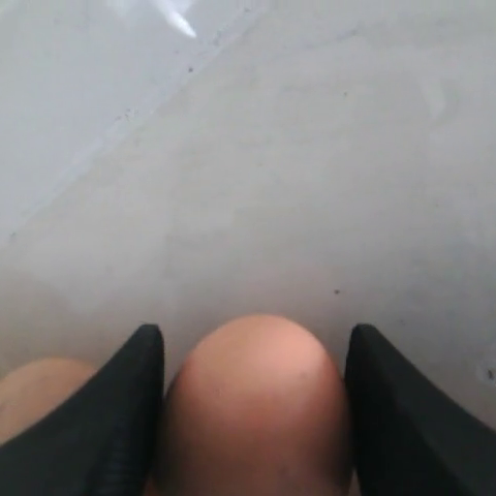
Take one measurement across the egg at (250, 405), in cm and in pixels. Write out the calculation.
True span ≈ 3.7 cm
Edges: (164, 405), (347, 405)
Span in pixels = 347 - 164 = 183 px
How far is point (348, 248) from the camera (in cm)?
12.5
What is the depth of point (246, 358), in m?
0.099
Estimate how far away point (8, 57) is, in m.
0.141
